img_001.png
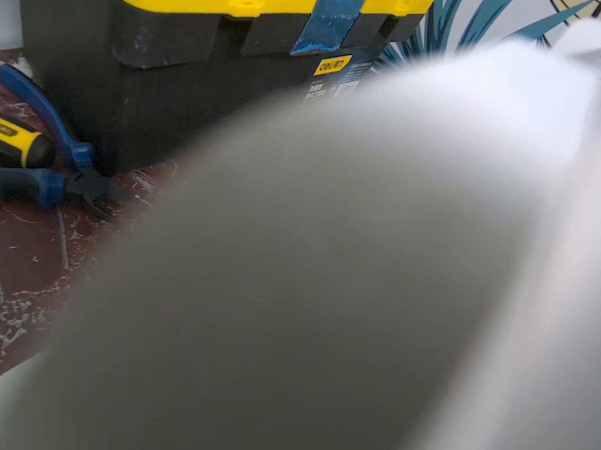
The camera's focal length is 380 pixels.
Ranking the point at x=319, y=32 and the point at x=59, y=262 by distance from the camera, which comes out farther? The more distant is the point at x=319, y=32.
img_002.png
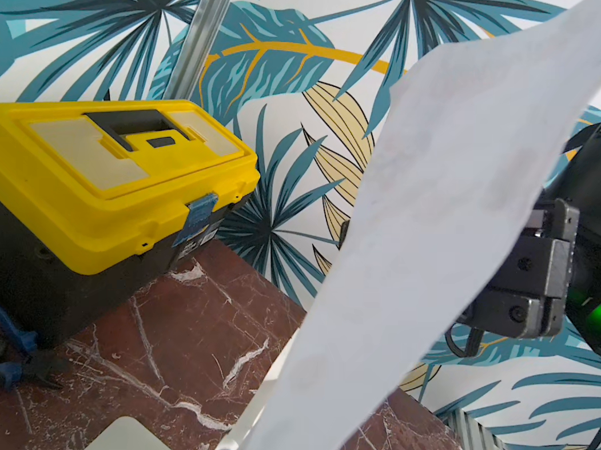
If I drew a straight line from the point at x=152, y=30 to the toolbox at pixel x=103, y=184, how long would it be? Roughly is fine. I'd say 339 mm.
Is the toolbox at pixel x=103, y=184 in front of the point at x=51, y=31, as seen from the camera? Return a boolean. True
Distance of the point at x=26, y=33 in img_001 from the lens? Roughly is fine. Somewhere near 276 mm.
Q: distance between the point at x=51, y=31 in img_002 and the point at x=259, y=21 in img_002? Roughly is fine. Approximately 337 mm.
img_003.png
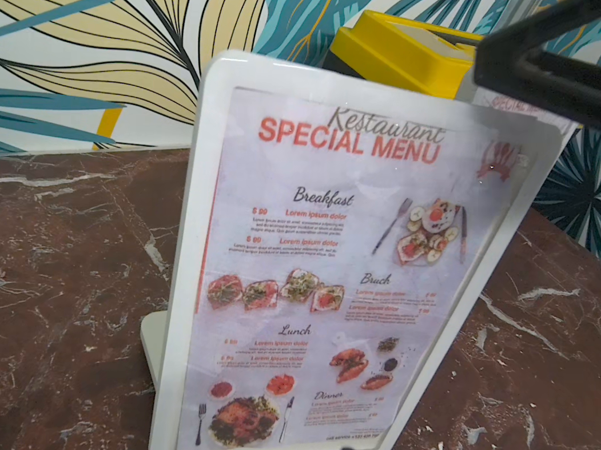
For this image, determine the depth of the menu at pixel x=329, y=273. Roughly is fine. Close to 187 mm.
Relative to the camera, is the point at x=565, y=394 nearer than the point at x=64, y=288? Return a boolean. False
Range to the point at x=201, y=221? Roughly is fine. 150 mm from the camera.
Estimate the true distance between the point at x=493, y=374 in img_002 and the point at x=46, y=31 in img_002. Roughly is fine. My estimate is 821 mm.
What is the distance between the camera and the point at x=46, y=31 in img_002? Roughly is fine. It's 384 mm away.
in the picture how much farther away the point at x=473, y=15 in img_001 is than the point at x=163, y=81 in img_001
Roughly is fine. Something like 279 mm.
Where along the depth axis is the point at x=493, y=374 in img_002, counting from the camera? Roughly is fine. About 725 mm from the camera.
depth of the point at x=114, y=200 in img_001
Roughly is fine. It's roughly 255 mm from the lens.
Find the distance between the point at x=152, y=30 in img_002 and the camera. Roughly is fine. It's roughly 550 mm from the lens.
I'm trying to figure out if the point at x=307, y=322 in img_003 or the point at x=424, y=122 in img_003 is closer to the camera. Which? The point at x=424, y=122 in img_003, it seems.
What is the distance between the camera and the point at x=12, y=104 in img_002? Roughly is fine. Approximately 310 mm.
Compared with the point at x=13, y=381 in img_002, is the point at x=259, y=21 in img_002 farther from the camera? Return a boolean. True
